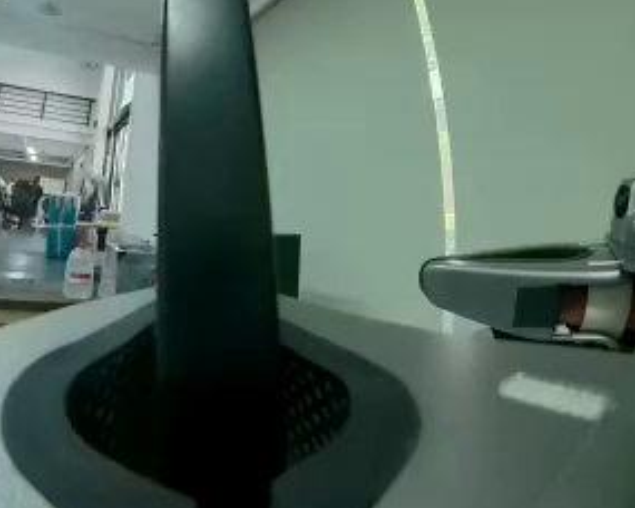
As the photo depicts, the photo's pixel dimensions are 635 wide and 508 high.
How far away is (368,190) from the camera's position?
159.1cm

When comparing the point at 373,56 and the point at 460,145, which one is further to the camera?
the point at 373,56

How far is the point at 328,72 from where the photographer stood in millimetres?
1667

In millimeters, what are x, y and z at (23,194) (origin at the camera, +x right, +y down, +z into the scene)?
(-6161, -791, 5432)

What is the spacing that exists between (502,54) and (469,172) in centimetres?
44.0

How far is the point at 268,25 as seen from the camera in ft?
6.442

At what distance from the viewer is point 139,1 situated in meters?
1.987

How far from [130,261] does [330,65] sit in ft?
5.882

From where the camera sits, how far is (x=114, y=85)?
5.644 metres

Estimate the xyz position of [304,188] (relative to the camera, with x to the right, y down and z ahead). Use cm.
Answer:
(-6.5, -35.3, 188.6)

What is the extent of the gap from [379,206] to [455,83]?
592mm

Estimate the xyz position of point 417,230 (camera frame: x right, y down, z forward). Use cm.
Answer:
(39.8, -8.1, 143.8)

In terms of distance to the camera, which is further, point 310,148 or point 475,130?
point 310,148

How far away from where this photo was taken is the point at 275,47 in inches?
76.64

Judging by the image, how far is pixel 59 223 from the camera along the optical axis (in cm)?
365.2

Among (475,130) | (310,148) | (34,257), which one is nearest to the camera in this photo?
(475,130)

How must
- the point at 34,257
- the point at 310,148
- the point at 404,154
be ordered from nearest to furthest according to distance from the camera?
the point at 404,154, the point at 310,148, the point at 34,257

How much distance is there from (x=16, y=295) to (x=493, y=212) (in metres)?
3.332

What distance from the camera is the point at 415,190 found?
1429 millimetres

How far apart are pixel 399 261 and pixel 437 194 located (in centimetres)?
31.2

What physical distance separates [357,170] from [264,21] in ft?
4.486

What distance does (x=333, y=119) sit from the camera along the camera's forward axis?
5.552ft

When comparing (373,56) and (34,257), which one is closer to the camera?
(373,56)
